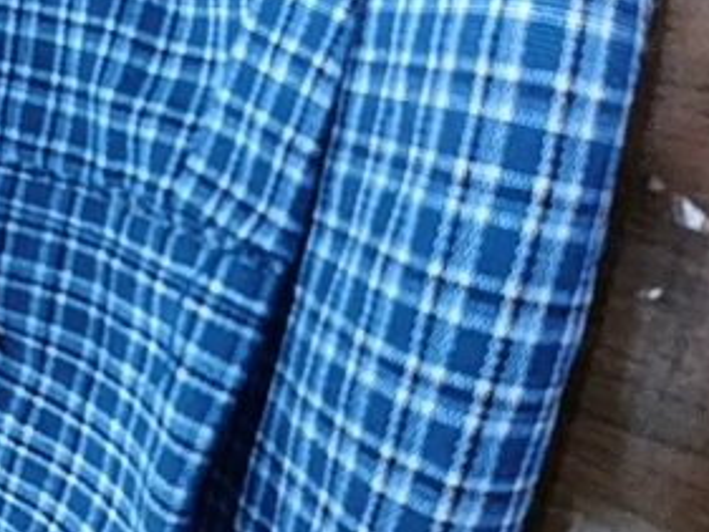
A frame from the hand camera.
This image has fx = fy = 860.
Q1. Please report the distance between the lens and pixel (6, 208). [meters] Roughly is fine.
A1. That's 0.11 meters.

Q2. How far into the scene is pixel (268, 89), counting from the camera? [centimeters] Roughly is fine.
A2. 9 centimeters or so.

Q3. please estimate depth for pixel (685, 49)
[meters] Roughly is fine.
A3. Around 0.08 meters.

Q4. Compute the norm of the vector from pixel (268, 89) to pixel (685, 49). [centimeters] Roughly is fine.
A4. About 4 centimeters, straight-line.

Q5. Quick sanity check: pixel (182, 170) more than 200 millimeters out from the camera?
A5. No.

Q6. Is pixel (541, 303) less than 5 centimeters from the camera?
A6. No.

